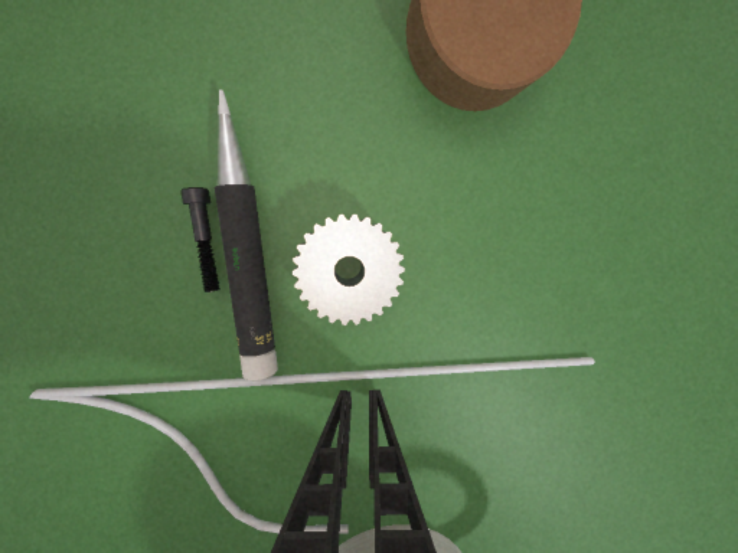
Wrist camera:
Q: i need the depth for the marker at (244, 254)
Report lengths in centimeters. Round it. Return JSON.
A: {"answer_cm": 11}
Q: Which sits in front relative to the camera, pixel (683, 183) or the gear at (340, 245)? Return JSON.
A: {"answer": "gear at (340, 245)"}
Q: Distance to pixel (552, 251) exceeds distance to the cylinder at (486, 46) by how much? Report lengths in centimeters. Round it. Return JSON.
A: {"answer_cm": 4}
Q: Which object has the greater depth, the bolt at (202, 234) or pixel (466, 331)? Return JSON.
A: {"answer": "pixel (466, 331)"}
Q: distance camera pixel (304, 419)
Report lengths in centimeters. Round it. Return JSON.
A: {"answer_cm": 14}
